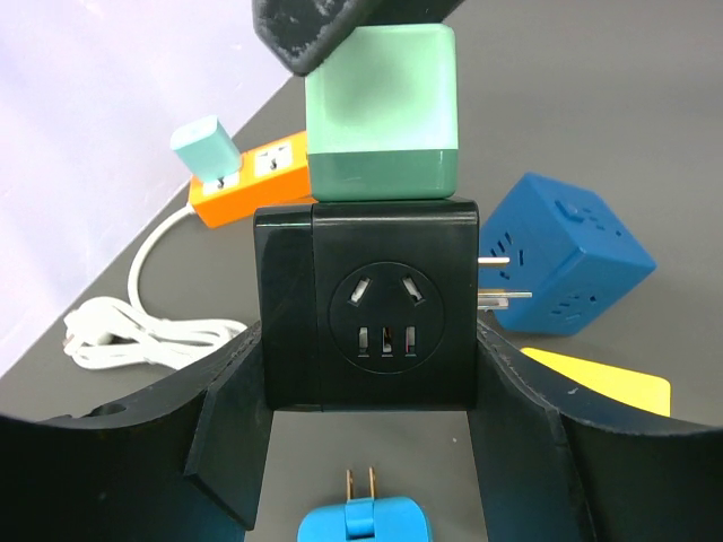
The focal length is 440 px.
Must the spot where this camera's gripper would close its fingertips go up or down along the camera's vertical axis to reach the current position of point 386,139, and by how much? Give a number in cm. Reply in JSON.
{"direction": "up", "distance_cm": 5.4}

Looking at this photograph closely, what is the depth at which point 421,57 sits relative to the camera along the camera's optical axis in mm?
114

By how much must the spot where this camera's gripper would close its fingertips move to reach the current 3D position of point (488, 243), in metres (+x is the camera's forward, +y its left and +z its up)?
(0.091, -0.065, 0.035)

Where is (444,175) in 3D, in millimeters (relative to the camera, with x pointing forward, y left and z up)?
(119, -21, 26)

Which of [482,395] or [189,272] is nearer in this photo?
[482,395]

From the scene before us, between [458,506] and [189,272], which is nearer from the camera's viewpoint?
[458,506]

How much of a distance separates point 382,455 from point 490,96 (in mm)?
318

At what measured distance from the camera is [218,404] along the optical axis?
0.294 feet

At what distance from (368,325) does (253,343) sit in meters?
0.03

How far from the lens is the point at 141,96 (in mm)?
391

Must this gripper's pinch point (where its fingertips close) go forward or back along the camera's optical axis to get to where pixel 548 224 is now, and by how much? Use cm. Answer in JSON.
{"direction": "forward", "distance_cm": 5.7}

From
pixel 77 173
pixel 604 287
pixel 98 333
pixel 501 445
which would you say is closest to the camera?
pixel 501 445

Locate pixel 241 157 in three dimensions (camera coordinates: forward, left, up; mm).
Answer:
(391, 112, 102)

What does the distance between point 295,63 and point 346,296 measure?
0.06m

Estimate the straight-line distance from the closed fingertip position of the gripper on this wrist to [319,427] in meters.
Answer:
0.14

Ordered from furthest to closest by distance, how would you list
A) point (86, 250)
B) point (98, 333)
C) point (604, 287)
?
point (86, 250), point (98, 333), point (604, 287)

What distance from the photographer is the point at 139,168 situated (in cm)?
40.8

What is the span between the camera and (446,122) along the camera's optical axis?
4.59 inches

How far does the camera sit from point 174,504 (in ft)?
0.23

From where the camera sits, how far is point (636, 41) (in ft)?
1.26

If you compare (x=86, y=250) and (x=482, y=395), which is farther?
(x=86, y=250)

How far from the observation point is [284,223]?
11.6 centimetres

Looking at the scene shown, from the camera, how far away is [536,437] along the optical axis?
0.08 m

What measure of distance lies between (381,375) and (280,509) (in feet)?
0.55

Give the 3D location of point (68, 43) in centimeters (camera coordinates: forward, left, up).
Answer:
(33.5, 22.9, 17.5)

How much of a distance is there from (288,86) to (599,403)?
1.667ft

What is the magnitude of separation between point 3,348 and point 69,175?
153 mm
